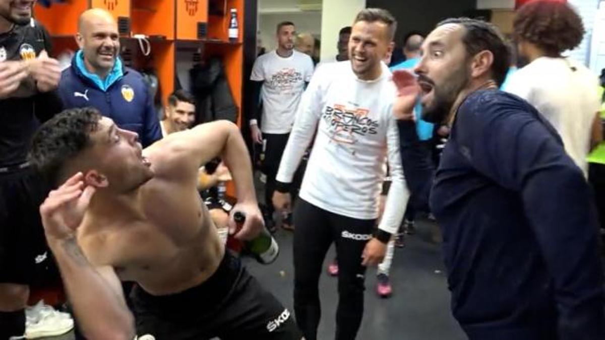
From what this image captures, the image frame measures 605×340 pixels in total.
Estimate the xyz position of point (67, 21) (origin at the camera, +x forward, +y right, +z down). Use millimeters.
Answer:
(4102, -1450, -914)

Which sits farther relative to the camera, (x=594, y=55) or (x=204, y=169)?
(x=594, y=55)

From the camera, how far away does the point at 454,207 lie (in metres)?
1.48

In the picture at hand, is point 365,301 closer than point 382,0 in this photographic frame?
Yes

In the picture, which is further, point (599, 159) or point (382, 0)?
point (382, 0)

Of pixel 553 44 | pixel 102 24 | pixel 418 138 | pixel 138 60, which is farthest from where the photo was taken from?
pixel 138 60

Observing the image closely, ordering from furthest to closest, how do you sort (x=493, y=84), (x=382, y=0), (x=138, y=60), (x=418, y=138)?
1. (x=382, y=0)
2. (x=138, y=60)
3. (x=418, y=138)
4. (x=493, y=84)

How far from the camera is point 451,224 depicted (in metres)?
1.51

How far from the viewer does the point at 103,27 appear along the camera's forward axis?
3295 mm

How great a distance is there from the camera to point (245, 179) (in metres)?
2.31

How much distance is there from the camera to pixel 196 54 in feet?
17.4

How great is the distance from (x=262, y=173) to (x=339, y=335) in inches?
123

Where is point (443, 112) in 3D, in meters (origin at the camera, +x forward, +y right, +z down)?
(1.64, 0.35, -0.14)

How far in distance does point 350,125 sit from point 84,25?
4.91ft

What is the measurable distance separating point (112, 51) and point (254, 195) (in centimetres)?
144

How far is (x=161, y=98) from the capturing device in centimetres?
475

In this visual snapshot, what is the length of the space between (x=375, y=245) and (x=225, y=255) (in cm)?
66

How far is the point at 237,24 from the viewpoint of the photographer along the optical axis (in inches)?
211

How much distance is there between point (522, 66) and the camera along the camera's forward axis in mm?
3152

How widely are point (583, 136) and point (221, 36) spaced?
349 cm

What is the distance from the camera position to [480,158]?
4.36ft

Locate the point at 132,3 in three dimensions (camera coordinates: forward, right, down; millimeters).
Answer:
(4766, -1215, -1196)

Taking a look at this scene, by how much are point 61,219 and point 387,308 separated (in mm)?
2629
